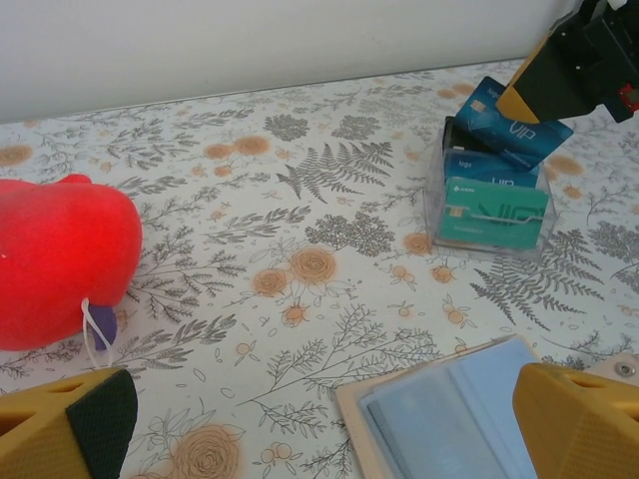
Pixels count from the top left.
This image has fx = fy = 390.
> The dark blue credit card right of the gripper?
yes
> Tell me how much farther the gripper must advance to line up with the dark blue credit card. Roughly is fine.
11 inches
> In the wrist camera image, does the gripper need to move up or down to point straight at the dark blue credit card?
up
